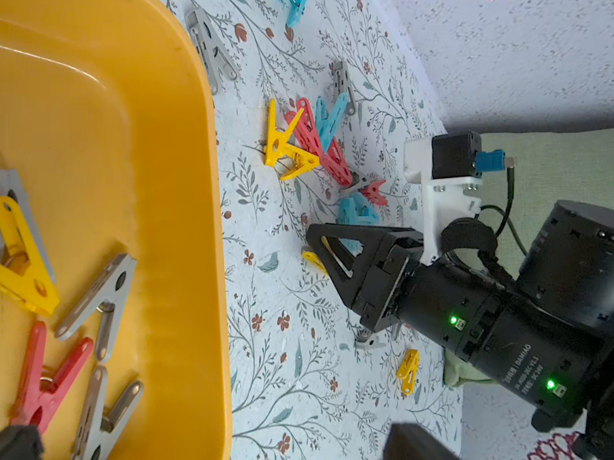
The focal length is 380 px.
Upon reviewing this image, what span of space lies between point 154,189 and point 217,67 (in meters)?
0.123

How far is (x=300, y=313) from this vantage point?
360 millimetres

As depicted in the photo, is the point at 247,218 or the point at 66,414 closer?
the point at 66,414

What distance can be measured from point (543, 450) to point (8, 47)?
885mm

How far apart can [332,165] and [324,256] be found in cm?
10.6

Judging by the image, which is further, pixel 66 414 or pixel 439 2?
pixel 439 2

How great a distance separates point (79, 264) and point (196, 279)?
0.207 ft

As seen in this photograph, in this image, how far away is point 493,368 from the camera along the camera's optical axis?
271mm

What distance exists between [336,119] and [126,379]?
12.05 inches

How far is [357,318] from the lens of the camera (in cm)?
45.2

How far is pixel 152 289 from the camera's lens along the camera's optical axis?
20.8 cm

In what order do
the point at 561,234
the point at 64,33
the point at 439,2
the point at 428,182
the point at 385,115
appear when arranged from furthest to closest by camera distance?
the point at 439,2, the point at 385,115, the point at 428,182, the point at 561,234, the point at 64,33

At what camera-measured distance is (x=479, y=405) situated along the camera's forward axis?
2.550 feet

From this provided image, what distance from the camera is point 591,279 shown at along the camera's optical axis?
236 millimetres

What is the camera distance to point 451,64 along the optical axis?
2.276 ft

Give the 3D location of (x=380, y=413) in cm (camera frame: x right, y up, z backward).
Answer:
(8.1, -20.7, -48.3)

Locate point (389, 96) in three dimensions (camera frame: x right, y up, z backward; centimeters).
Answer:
(10.8, 17.8, -57.4)

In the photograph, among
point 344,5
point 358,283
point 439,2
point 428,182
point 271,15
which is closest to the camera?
point 428,182

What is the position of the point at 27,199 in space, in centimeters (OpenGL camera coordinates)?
(-13.1, 1.4, -15.3)

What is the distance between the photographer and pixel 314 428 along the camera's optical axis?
36.6 cm

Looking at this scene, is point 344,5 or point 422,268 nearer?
point 422,268

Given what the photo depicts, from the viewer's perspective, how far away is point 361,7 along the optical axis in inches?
20.36

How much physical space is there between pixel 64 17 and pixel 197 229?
0.114 meters
